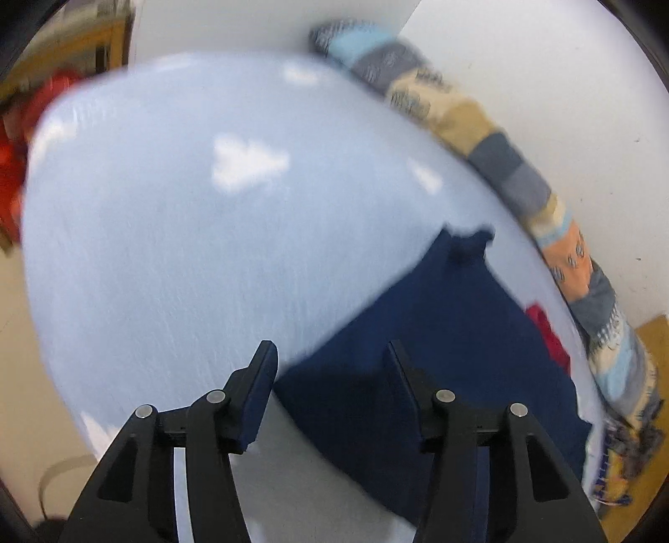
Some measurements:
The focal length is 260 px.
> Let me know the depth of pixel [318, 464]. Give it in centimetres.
13.9 centimetres
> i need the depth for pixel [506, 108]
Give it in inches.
27.9 inches
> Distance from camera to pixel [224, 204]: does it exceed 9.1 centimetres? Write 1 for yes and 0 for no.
1
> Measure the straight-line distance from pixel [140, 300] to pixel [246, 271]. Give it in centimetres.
8.5 centimetres
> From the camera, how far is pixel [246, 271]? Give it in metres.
0.188 metres
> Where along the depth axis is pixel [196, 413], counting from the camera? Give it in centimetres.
6.3 centimetres
